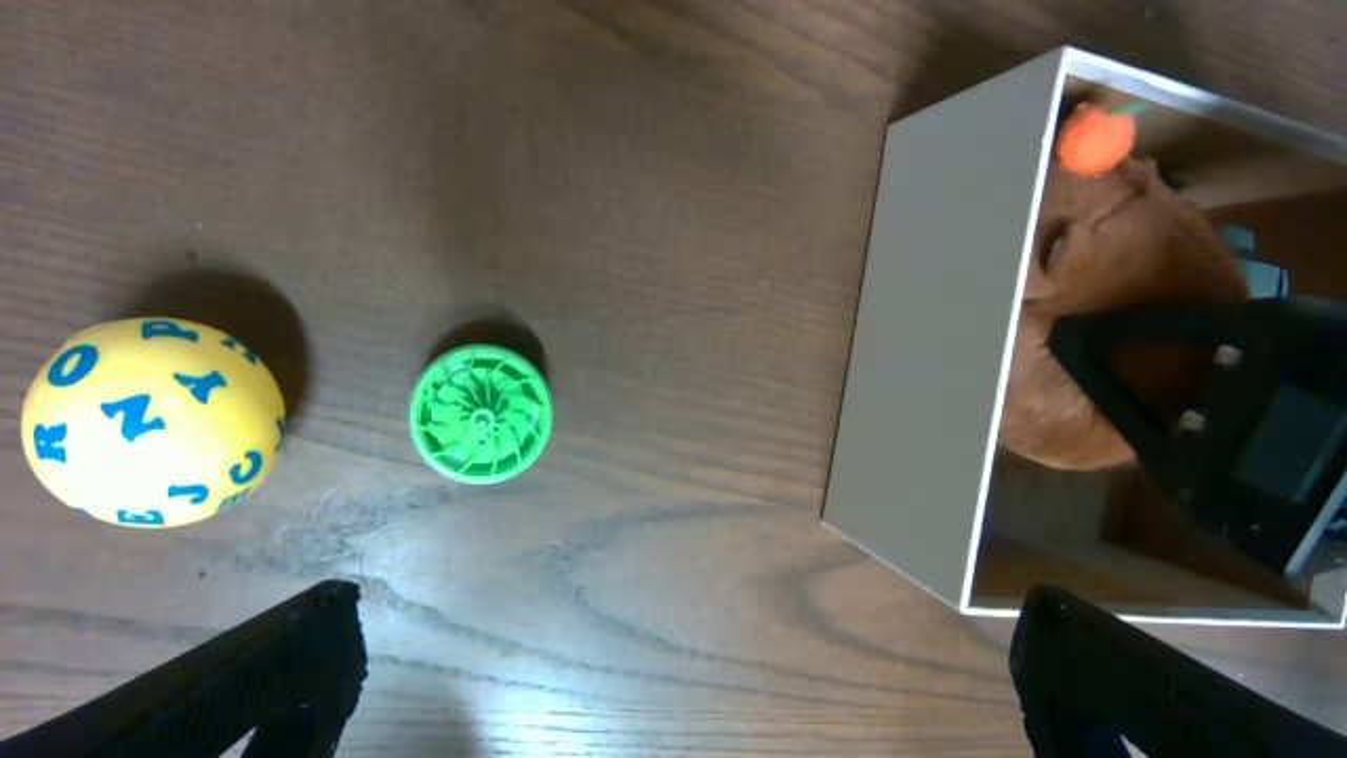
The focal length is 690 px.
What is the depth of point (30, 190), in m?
0.23
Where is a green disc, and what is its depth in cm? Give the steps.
Position in the image: (478, 413)
Opposite edges: (409, 414), (552, 414)
Size in the image = 552 − 409 = 143 px
Real size ≈ 5.1 cm
Distance from the camera = focal length × real size / size in the image = 690 × 5.1 / 143 = 24.6 cm
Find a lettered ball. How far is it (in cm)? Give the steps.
Position in the image: (152, 403)
Opposite edges: (153, 318), (153, 527)
Size in the image = 527 − 318 = 209 px
Real size ≈ 6.2 cm
Distance from the camera = focal length × real size / size in the image = 690 × 6.2 / 209 = 20.5 cm
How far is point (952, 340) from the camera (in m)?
0.24
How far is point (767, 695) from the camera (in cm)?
32.3
